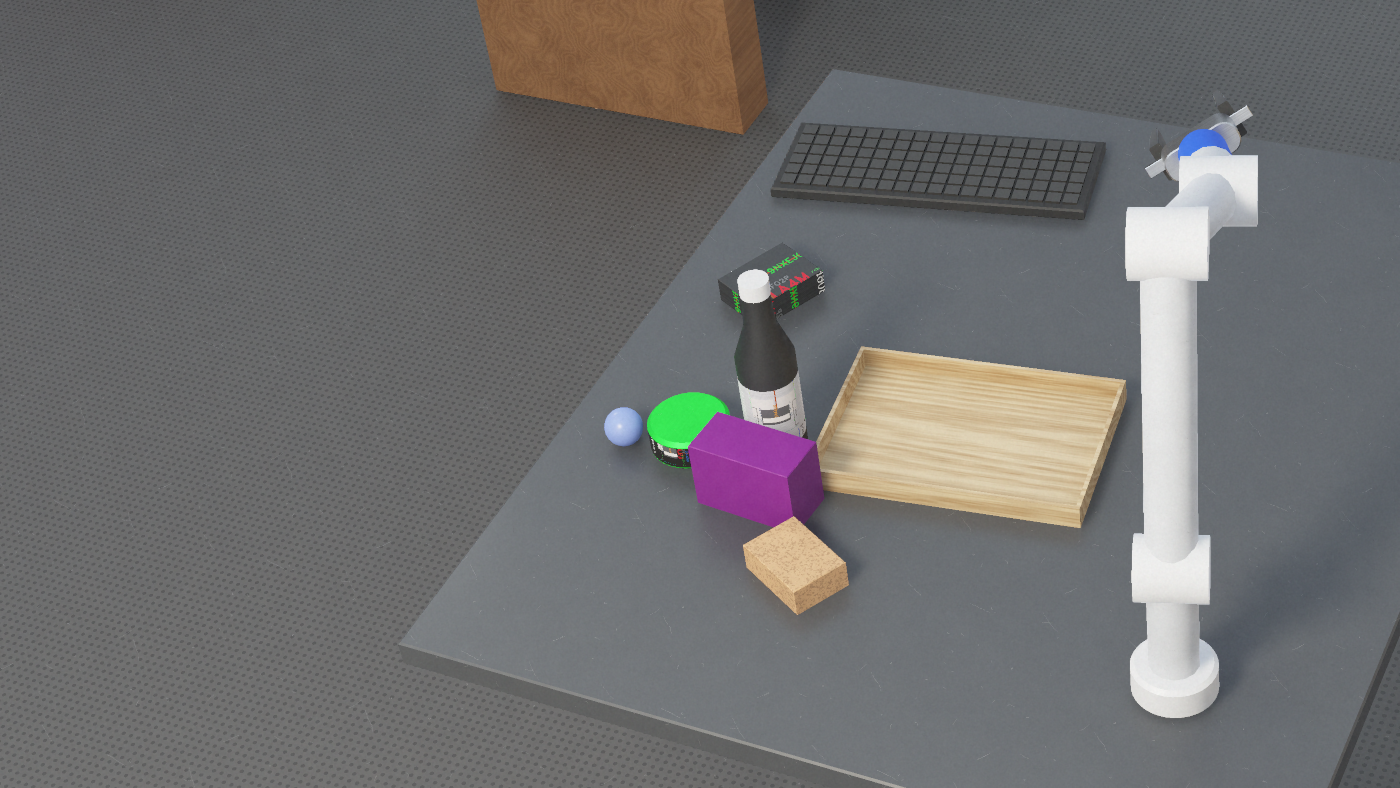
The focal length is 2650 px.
**Now determine: point (1181, 676) or the ball located at (623, 426), which is farther from the camera?**
The ball located at (623, 426) is the farther one.

**Would you say the block located at (755, 471) or point (791, 783) is farther from the camera?**
Point (791, 783), by depth.

**What is the depth value of the bottle located at (767, 362) (metres)?**
Maybe 2.56 meters.

**What's the distance from my viewpoint to point (282, 607) (metres)?**
Roughly 3.75 meters from the viewpoint.

